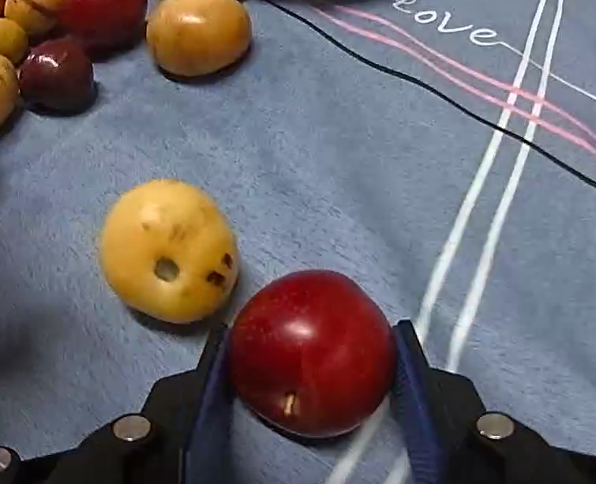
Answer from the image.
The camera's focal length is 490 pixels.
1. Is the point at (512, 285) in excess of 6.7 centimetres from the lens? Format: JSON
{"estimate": true}
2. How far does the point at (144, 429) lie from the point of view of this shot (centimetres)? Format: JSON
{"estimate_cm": 7.9}
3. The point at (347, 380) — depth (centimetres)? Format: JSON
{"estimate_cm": 10.2}
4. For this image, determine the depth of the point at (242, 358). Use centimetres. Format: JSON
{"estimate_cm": 10.8}
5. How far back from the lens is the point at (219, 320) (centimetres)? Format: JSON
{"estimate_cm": 13.4}
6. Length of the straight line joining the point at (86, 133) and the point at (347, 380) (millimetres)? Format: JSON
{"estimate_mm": 132}
